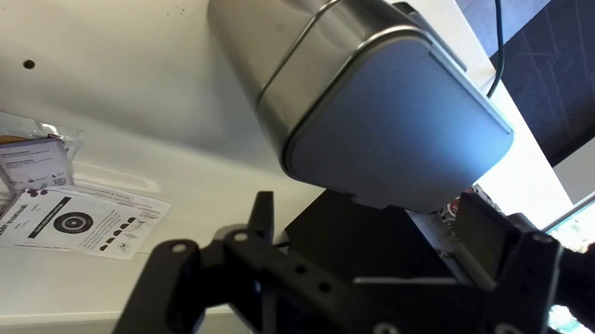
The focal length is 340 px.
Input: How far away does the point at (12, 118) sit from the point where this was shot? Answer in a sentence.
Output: Along the camera's viewing axis, the point at (12, 118) is 33.5 centimetres out.
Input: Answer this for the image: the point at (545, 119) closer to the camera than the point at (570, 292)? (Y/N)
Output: N
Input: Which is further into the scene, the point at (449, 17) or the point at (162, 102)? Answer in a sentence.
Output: Of the point at (449, 17) and the point at (162, 102), the one sitting further away is the point at (449, 17).
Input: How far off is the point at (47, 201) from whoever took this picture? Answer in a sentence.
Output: Seen from the camera, the point at (47, 201) lies at a depth of 41.3 centimetres.
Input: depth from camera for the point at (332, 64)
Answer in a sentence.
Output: The z-distance from the camera to the point at (332, 64) is 18.5 centimetres.
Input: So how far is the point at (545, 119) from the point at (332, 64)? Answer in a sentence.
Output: The vector from the point at (545, 119) to the point at (332, 64) has a length of 315.0 centimetres.
